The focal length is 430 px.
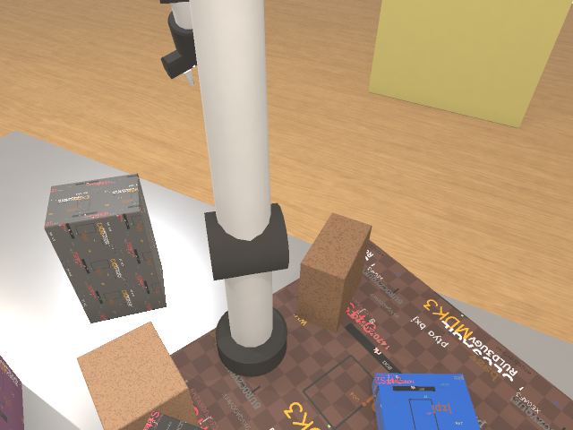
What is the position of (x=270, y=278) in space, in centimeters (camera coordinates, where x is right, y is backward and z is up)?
(-1.5, -40.5, -5.9)

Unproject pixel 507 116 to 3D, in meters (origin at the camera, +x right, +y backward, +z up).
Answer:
(1.078, -2.119, 0.479)

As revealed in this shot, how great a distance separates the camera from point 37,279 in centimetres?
56.2

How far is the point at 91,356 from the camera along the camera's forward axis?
15.38 inches

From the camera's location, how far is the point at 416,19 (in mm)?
2053

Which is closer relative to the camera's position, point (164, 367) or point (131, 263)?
point (164, 367)

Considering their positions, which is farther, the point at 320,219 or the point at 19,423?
the point at 320,219

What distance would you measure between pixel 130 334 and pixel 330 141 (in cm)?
170.5

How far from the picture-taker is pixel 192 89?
2385 mm

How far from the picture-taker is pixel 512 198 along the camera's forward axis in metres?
1.721

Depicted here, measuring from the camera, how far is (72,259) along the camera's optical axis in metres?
0.443

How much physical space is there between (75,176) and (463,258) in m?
1.231

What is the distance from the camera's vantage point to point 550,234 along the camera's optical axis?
1.571m

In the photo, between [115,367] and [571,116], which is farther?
[571,116]

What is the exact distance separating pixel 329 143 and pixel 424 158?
431mm

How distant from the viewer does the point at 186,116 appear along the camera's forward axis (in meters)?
2.164

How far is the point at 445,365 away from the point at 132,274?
1.183ft
